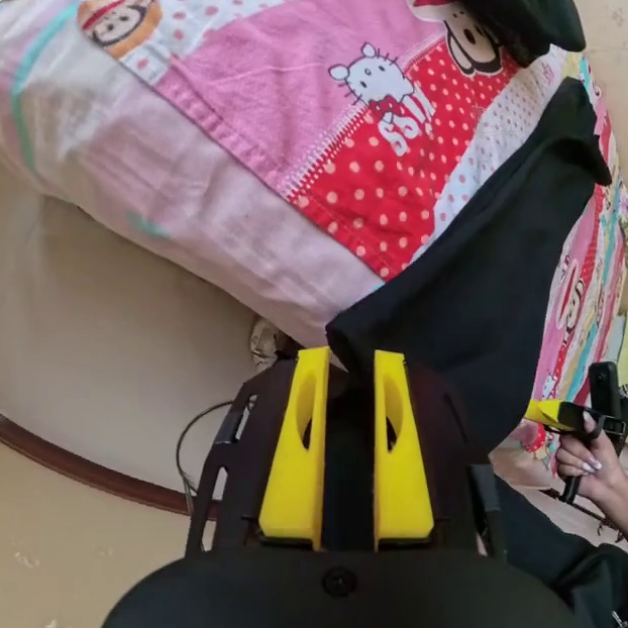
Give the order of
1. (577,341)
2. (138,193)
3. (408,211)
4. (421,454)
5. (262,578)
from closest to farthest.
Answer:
(262,578)
(421,454)
(138,193)
(408,211)
(577,341)

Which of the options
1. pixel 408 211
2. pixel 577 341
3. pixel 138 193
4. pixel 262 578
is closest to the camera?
pixel 262 578

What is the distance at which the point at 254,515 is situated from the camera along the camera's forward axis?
2.30 inches

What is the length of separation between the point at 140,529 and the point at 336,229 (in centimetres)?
82.5

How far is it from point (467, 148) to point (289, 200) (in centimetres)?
20.5

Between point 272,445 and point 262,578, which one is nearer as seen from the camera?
point 262,578

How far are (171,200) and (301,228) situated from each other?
85mm

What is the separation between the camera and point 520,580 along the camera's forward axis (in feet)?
0.098

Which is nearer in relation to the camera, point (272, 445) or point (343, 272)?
point (272, 445)

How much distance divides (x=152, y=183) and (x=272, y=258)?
0.301 ft

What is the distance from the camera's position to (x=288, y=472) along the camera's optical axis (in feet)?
0.228

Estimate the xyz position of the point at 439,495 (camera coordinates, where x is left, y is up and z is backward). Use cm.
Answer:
(-3.2, -4.6, -5.8)

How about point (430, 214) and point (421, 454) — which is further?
point (430, 214)

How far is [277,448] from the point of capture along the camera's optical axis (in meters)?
0.076

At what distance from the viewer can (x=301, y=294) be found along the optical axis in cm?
20.5

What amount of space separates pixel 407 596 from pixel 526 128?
1.644 feet

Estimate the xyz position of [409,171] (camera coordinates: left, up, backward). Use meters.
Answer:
(-0.071, 0.115, -0.205)

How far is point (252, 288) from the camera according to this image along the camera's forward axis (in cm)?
20.6

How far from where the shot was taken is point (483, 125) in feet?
0.832

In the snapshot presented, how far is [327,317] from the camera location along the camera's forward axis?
21.9 cm

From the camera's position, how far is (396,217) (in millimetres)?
201

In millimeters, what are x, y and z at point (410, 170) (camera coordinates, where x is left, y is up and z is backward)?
(-72, 117, -206)

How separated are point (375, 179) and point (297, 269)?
0.275 feet
